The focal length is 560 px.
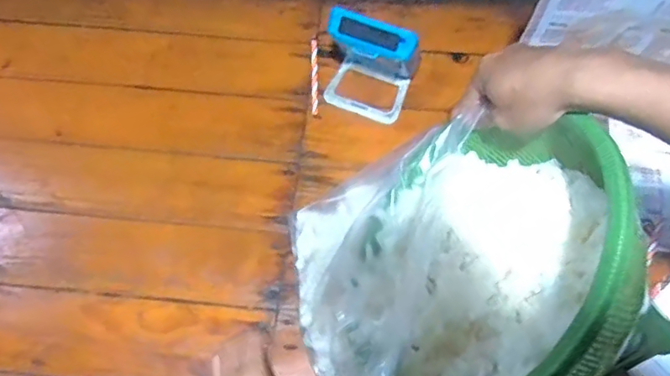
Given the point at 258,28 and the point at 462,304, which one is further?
the point at 258,28

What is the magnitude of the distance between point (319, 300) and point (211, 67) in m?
0.337

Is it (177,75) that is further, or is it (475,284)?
(177,75)

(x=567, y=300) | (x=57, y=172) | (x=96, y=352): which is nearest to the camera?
(x=567, y=300)

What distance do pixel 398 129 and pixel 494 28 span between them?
241 millimetres

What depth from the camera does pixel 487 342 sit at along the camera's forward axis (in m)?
0.473

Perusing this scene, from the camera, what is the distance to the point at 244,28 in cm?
74.5

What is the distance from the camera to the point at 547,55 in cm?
40.8

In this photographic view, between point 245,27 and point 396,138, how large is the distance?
0.255 meters

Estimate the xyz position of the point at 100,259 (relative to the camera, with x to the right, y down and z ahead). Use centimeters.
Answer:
(-26.5, 8.1, 63.6)

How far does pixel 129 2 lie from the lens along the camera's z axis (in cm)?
79.7

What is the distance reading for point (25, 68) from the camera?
713 mm

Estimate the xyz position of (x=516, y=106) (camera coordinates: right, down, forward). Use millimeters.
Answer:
(137, -62, 424)

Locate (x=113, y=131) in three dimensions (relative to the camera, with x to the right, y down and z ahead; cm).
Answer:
(-27.1, -6.9, 69.1)

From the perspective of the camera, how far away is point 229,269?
0.631 meters

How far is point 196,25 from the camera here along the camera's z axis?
746 millimetres

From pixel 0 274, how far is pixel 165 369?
0.714ft

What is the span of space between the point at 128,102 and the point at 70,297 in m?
0.243

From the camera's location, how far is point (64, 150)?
68.2cm

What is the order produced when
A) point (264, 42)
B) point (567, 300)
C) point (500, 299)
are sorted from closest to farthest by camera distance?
point (567, 300), point (500, 299), point (264, 42)

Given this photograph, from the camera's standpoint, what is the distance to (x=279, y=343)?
0.597 metres

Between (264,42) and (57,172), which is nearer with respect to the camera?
(57,172)

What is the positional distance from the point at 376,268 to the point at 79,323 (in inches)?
13.02
